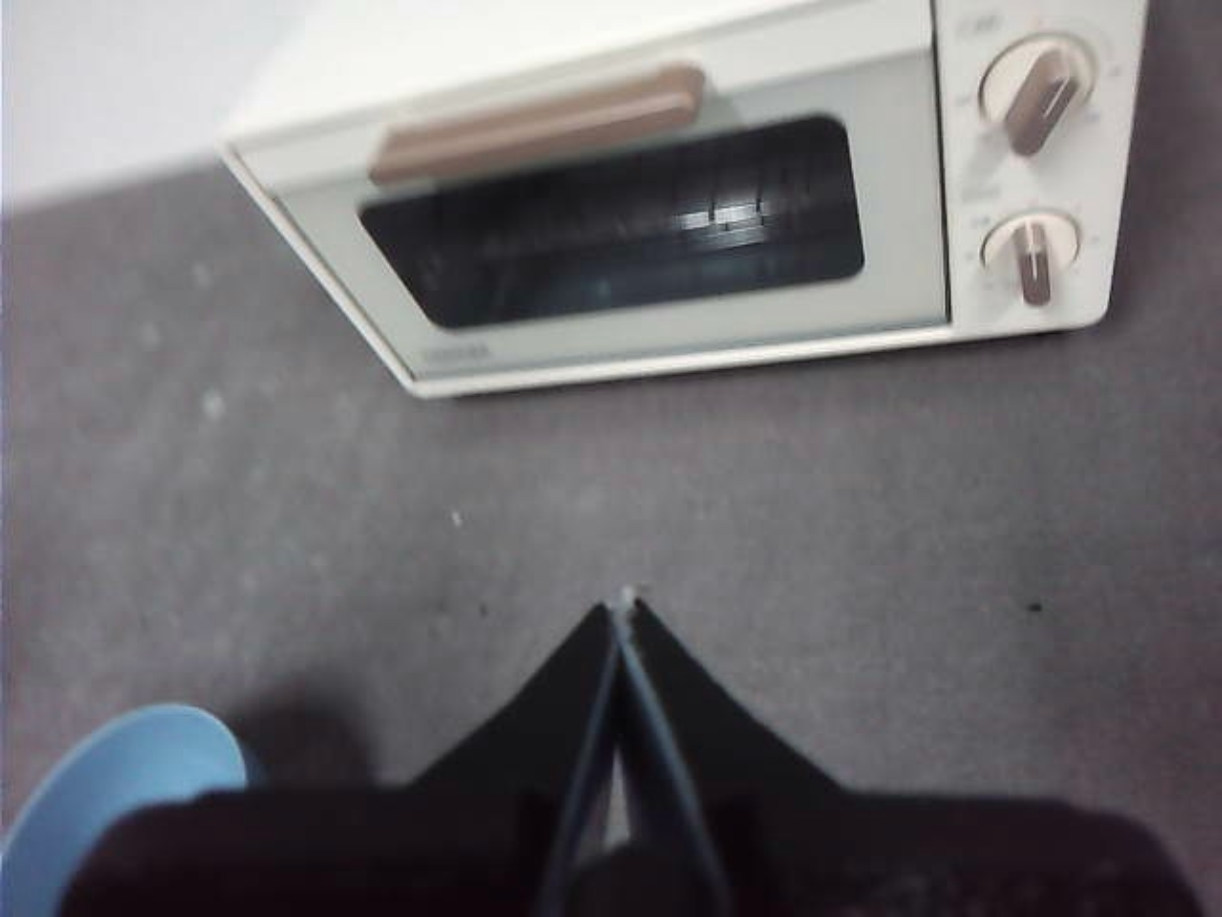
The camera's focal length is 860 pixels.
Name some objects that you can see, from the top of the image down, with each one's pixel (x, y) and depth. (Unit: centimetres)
1. white toaster oven: [495, 195], 37.3 cm
2. blue bowl: [155, 753], 38.6 cm

